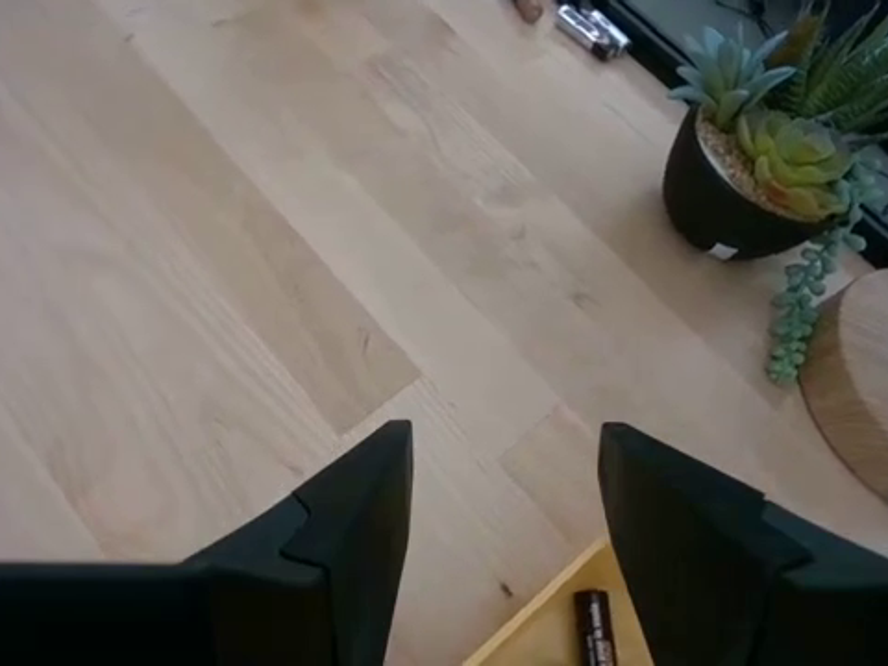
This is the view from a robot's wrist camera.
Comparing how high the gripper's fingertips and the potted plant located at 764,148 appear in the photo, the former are lower.
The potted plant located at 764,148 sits 25.9 centimetres from the gripper's fingertips.
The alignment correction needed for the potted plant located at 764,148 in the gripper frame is 14.4 centimetres right and 3.9 centimetres up.
